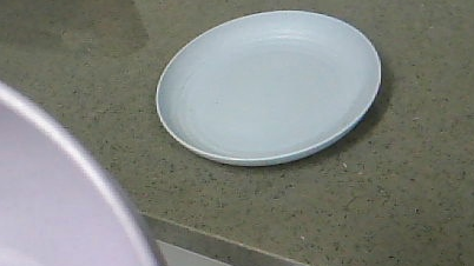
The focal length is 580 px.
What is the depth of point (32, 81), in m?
0.733
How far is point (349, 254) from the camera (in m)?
0.479
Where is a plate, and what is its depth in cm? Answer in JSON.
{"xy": [265, 87], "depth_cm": 61.8}
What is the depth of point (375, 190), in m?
0.513
